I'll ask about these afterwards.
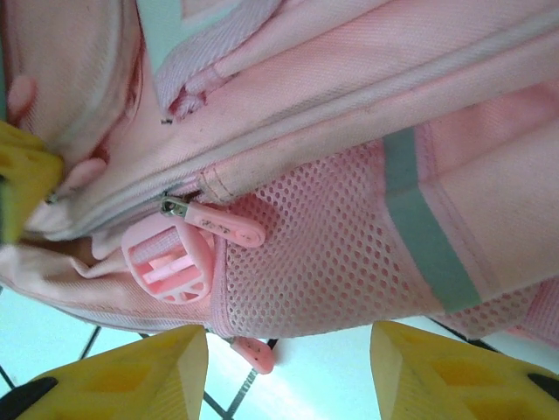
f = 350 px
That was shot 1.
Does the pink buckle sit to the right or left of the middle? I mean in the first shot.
left
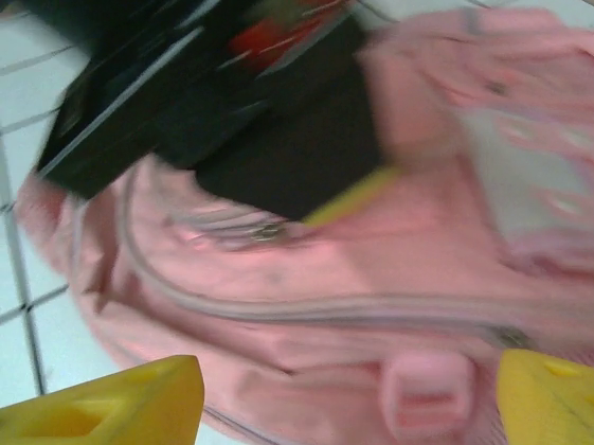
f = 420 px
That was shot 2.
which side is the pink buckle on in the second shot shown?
right
